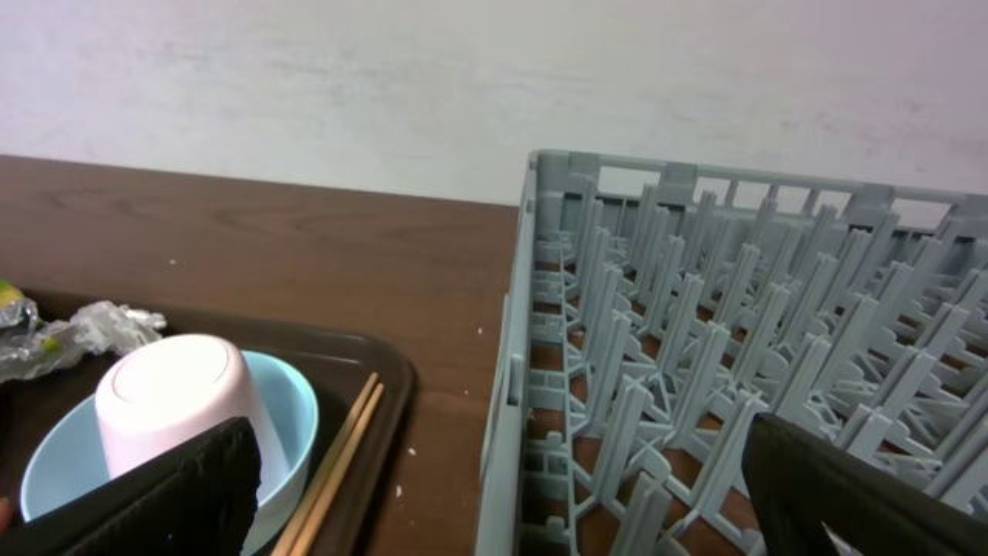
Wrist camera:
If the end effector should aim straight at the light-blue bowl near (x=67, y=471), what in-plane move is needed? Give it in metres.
left by 0.196 m, down by 0.107 m
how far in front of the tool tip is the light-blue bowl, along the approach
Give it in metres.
0.098 m
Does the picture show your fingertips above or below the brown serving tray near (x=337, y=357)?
below
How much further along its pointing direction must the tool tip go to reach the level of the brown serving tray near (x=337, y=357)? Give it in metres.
0.232 m
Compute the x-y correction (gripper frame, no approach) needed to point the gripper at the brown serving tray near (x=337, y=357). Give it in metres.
left by 0.111 m, down by 0.132 m
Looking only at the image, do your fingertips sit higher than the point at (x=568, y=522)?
yes
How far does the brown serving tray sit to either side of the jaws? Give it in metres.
left by 0.111 m
